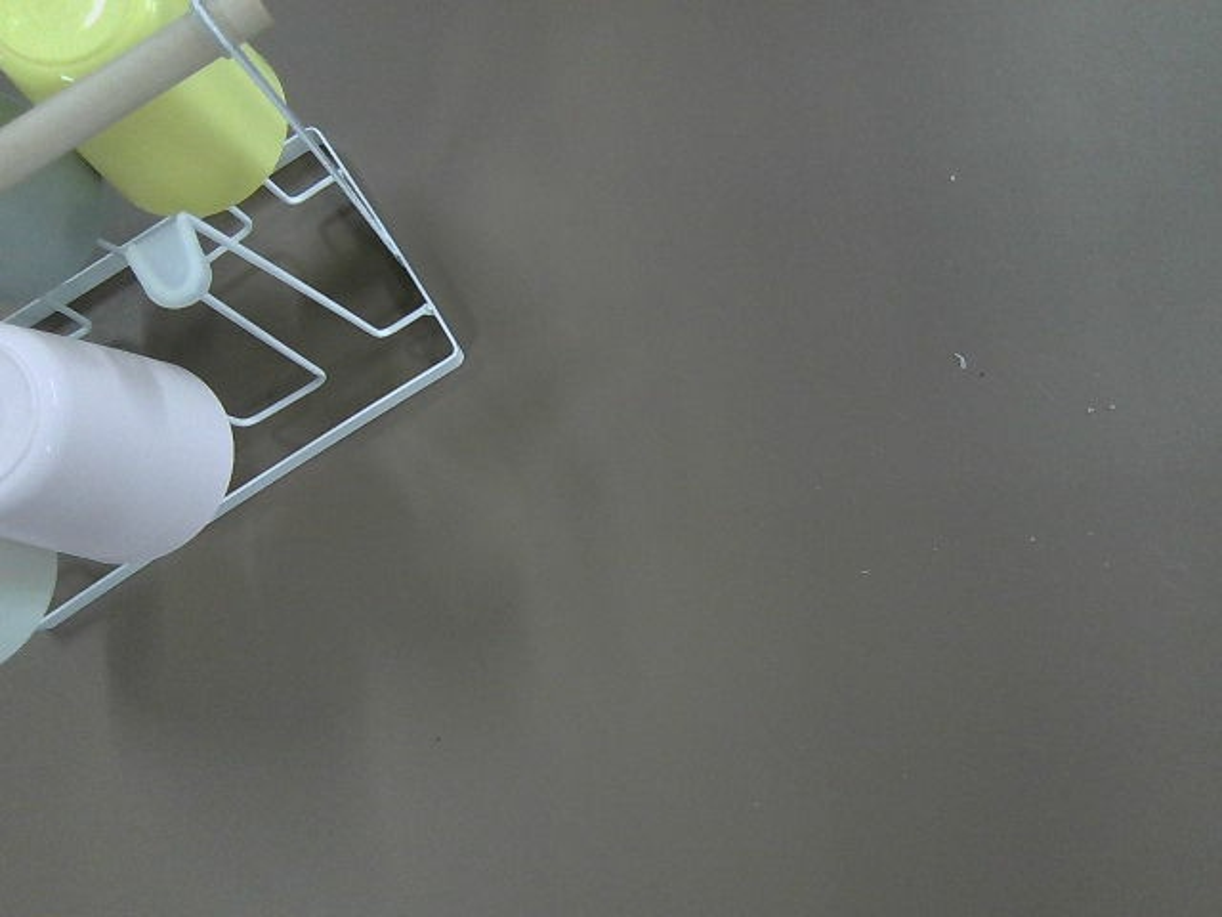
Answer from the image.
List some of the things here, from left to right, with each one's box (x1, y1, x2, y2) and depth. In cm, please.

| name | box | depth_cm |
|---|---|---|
| white cup | [0, 325, 233, 564] | 25.9 |
| yellow cup | [0, 0, 286, 216] | 30.3 |
| white wire cup rack | [6, 0, 464, 630] | 24.8 |

